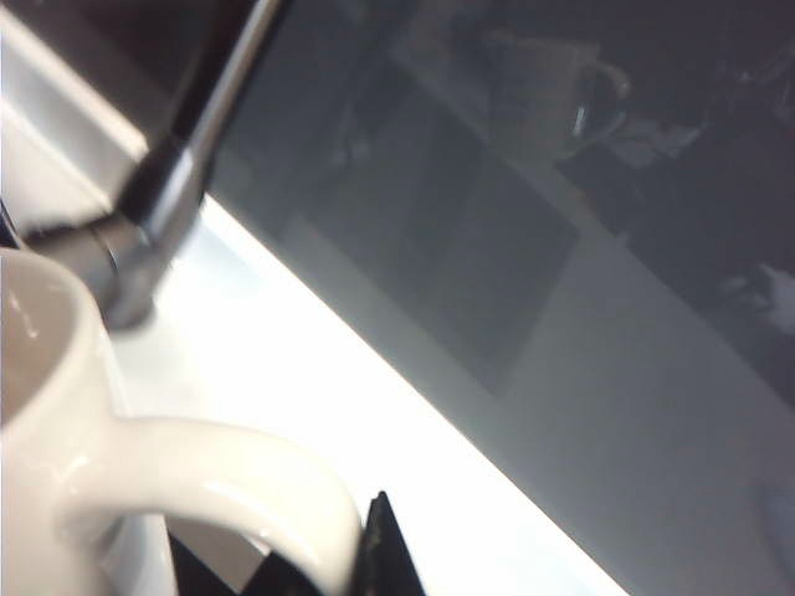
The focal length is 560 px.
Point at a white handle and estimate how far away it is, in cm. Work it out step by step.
Position in the image: (244, 481)
Opposite edges: (82, 459), (359, 531)
Span in pixels = √((359 − 82)² + (531 − 459)²) = 286 px
Real span ≈ 3.9 cm
Distance from the camera = focal length × real span / span in pixels = 560 × 3.9 / 286 = 7.6 cm
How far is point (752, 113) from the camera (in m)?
0.224
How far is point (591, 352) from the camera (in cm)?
29.9
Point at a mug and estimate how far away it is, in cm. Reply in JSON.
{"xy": [544, 77], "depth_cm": 25.0}
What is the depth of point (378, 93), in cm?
28.5
